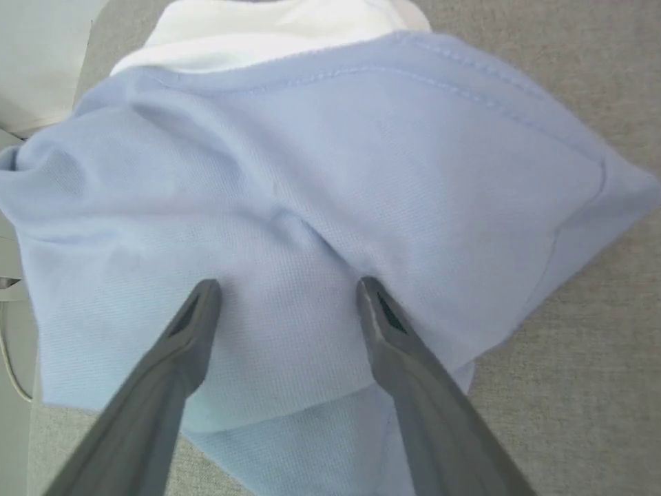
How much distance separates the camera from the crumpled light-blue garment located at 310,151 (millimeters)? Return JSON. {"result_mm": 133}
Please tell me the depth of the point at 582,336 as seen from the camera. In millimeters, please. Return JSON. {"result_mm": 136}
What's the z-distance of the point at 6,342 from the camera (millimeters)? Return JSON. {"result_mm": 667}
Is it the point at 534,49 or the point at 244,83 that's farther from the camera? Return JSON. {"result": "point at 534,49"}
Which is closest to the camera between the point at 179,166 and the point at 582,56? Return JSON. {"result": "point at 179,166"}
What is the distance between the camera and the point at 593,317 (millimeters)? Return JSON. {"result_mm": 137}
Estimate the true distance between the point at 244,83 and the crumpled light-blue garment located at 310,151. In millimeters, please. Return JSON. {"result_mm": 47}
